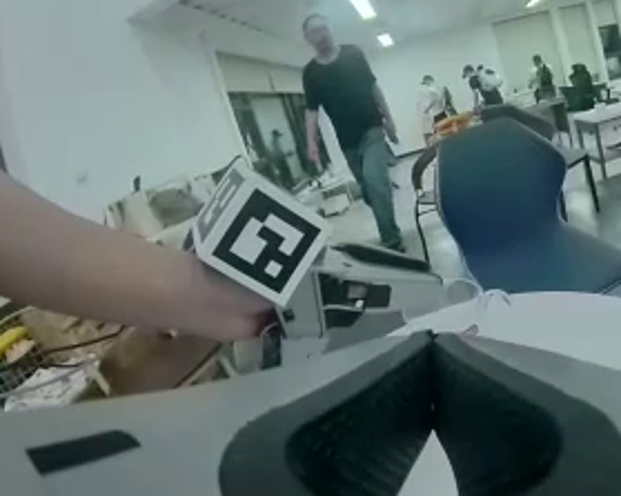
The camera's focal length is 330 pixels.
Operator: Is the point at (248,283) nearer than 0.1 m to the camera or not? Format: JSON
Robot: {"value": false}
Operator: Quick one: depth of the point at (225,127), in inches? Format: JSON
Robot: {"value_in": 159.4}
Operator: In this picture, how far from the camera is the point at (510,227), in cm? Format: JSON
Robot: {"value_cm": 104.4}
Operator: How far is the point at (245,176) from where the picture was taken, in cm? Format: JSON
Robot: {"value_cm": 22.0}
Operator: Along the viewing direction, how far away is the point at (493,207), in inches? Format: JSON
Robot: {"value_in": 40.5}
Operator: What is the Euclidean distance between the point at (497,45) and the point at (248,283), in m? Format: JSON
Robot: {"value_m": 6.621}
